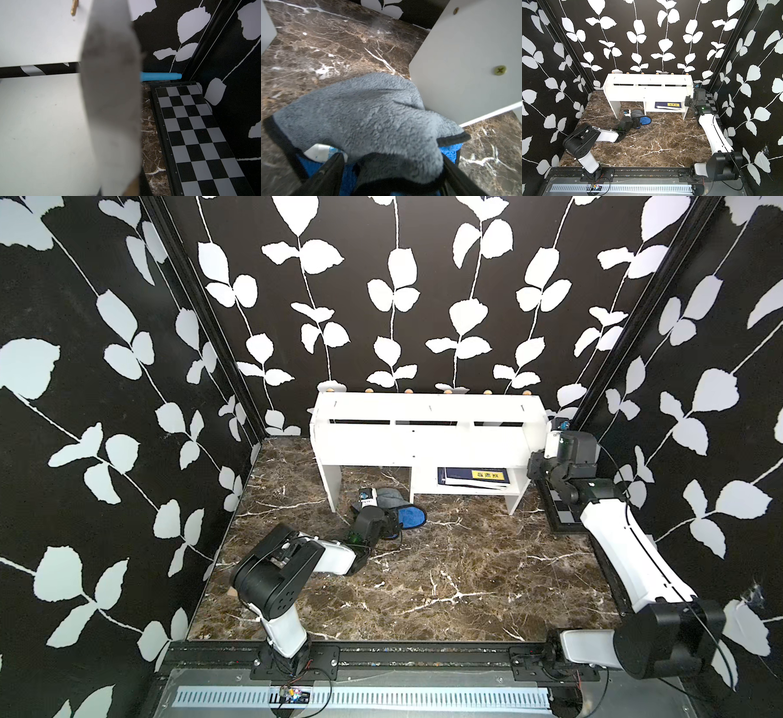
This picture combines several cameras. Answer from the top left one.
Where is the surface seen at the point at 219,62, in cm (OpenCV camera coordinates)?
(28.7, -10.5, 37.7)

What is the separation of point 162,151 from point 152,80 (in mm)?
277

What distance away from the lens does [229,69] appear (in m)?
0.344

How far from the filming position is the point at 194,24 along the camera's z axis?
1.195 feet

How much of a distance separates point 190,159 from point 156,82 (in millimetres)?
299

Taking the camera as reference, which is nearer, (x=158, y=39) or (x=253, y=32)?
(x=253, y=32)

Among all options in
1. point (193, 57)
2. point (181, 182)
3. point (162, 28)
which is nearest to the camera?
point (181, 182)

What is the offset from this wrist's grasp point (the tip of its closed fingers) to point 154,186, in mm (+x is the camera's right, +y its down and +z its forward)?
(67, 174, 207)

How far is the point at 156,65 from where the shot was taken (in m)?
0.475

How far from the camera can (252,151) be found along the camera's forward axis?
0.295 meters

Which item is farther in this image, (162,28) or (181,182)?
(162,28)

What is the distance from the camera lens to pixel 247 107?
304 mm

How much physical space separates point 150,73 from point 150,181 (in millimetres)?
368

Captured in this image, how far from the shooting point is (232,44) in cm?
33.3

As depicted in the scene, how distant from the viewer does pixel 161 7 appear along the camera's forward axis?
31.8 centimetres

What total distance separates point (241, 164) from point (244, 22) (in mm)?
354

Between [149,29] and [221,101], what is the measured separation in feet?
1.052

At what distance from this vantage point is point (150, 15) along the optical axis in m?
0.330

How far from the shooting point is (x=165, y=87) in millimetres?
430

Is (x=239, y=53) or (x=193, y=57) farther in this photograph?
(x=193, y=57)

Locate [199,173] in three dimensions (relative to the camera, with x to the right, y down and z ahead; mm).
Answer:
(173, 179, 286)

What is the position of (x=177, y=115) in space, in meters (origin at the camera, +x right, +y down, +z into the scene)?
(0.151, 0.054, 0.369)

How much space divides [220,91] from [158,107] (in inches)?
8.05

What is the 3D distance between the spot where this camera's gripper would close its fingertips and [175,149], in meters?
0.267

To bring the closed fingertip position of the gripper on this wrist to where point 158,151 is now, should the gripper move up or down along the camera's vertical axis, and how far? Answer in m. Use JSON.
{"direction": "down", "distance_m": 0.105}

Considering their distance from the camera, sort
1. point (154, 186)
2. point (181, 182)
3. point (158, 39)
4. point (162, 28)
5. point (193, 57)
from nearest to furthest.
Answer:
point (181, 182) → point (154, 186) → point (162, 28) → point (158, 39) → point (193, 57)

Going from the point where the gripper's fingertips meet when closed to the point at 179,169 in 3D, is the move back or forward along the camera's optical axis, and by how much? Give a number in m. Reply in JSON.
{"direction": "forward", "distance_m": 0.195}
